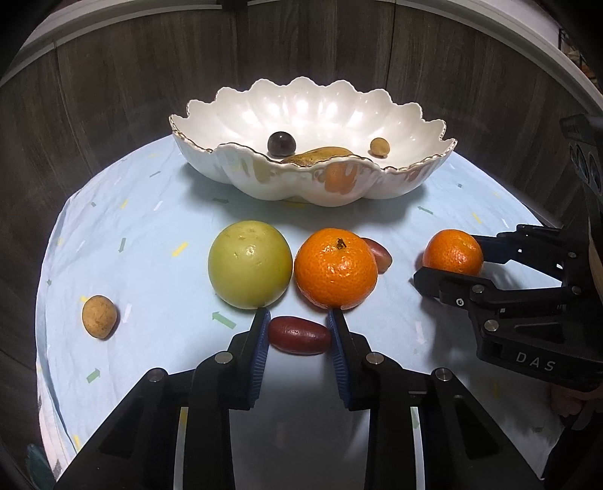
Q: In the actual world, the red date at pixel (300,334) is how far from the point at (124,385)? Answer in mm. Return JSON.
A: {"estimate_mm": 110}
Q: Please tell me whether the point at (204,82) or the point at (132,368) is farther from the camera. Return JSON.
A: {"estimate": "point at (204,82)"}
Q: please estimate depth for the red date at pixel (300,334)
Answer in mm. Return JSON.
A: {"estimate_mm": 107}
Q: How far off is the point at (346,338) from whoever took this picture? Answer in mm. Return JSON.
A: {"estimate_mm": 91}
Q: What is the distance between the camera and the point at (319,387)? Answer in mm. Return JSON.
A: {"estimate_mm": 102}
